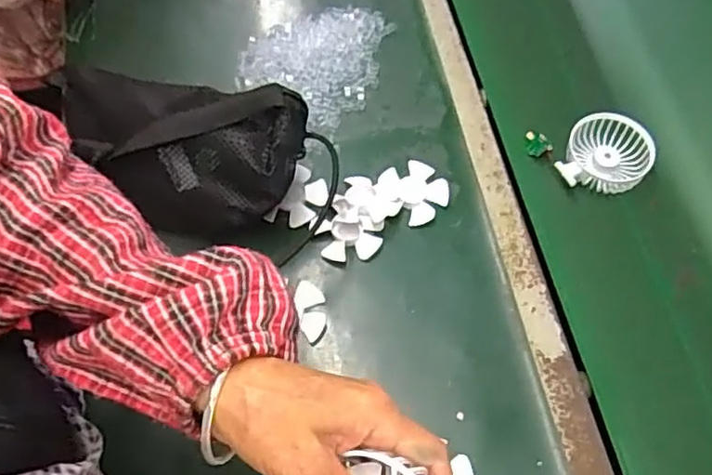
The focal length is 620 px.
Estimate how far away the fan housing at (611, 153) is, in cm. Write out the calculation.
Edges: (553, 164), (654, 164)
True size ≈ 10.7 cm
Size in pixels = 654 − 553 = 101 px
Depth = focal length × true size / size in pixels = 620 × 10.7 / 101 = 65.7 cm
